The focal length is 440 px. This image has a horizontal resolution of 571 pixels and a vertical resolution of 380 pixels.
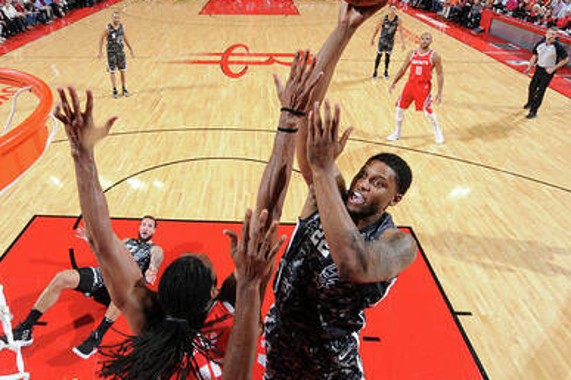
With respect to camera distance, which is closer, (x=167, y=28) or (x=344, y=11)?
(x=344, y=11)

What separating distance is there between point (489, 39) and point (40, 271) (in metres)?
14.4

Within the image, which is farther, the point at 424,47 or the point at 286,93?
the point at 424,47

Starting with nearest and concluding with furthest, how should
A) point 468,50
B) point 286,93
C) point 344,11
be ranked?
point 286,93 < point 344,11 < point 468,50

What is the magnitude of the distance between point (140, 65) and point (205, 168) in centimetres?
549

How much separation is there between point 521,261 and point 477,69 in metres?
7.41

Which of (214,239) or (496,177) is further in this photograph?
(496,177)

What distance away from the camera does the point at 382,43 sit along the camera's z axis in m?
9.14

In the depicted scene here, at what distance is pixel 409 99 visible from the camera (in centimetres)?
635

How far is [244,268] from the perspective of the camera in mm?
1166

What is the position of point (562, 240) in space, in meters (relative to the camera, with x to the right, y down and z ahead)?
(2.71, 0.49, 4.79)

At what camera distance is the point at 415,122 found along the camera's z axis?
7.36 metres

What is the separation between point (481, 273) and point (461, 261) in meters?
0.19

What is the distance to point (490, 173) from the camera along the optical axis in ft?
19.6

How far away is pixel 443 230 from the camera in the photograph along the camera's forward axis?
15.6ft

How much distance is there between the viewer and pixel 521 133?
7227 millimetres

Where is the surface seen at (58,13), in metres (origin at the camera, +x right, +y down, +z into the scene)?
(-8.70, -6.76, 15.50)

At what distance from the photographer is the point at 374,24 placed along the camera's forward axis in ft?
55.0

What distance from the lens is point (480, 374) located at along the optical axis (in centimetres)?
326

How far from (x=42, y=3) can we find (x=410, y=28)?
13.0 metres

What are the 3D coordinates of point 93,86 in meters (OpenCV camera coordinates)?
(-3.86, -2.09, 8.29)

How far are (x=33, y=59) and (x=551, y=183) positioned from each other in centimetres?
1065

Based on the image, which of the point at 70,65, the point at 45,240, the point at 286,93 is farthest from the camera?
the point at 70,65
